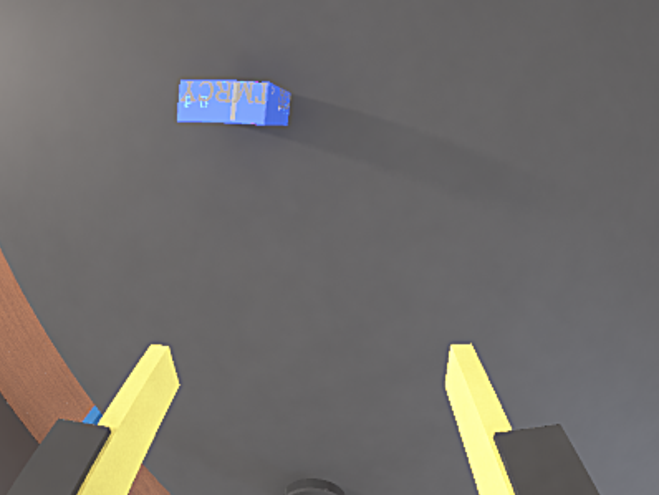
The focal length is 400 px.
Tell me how the hand must move, in its own frame, to be at the box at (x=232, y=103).
a) 6.4 centimeters left, 7.9 centimeters up and 17.7 centimeters forward
b) 6.4 centimeters right, 7.9 centimeters up and 17.7 centimeters forward
c) 6.4 centimeters right, 7.9 centimeters down and 17.7 centimeters forward
d) 6.4 centimeters left, 7.9 centimeters down and 17.7 centimeters forward
a

Estimate the straight-line distance from the gripper tips to the surface at (x=264, y=381).
a) 35.1 centimeters
b) 73.5 centimeters
c) 16.8 centimeters
d) 8.0 centimeters
a

On which side, left or right, of the fingers is the surface at (x=153, y=298)?
a) left
b) right
a

Sideways distance, fingertips to the surface at (x=221, y=436)?
a) 15.5 centimeters left
b) 15.5 centimeters right
a

What's the approach-axis offset to the surface at (x=221, y=436) from the fingertips?
a) 26.2 centimeters
b) 49.1 centimeters
a

Measured only along the gripper's pointing direction, how far away from the fingertips is the surface at (x=153, y=298)?
a) 52.8 centimeters
b) 27.1 centimeters
c) 13.9 centimeters
b

